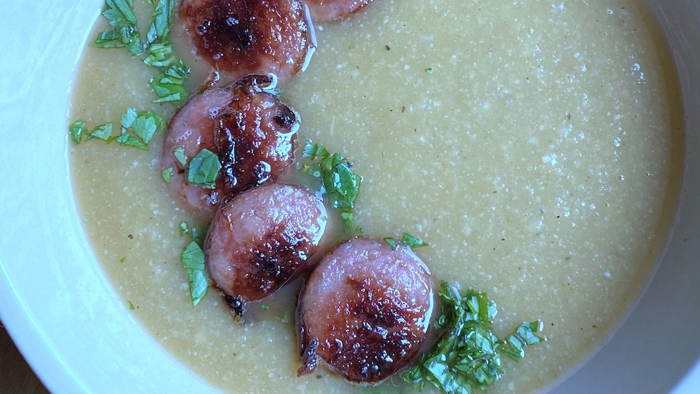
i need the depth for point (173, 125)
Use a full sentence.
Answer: The range from the camera to point (173, 125) is 31.7 cm.
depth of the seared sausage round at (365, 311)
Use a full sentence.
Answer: The seared sausage round at (365, 311) lies at roughly 30.1 cm from the camera.
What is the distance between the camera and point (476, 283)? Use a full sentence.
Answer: Point (476, 283) appears at a camera distance of 31.5 cm.
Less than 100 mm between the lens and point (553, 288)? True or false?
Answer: False
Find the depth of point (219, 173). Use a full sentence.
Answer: From where the picture was taken, point (219, 173) is about 31.2 cm away.
